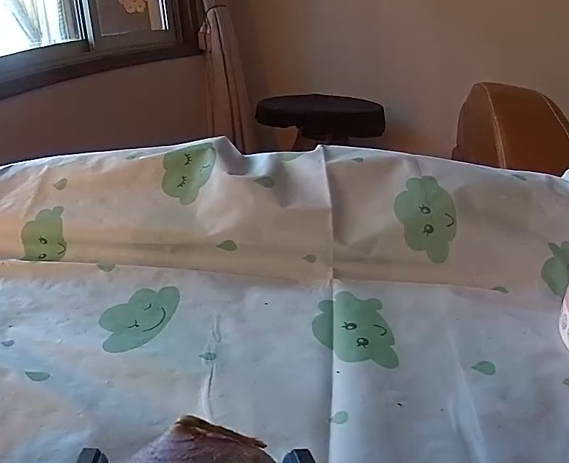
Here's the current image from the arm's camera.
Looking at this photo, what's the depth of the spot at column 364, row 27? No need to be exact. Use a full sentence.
The spot at column 364, row 27 lies at roughly 2.2 m from the camera.
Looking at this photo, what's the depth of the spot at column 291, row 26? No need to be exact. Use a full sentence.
The spot at column 291, row 26 lies at roughly 2.3 m from the camera.
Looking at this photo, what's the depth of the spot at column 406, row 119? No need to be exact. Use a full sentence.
The spot at column 406, row 119 lies at roughly 2.3 m from the camera.
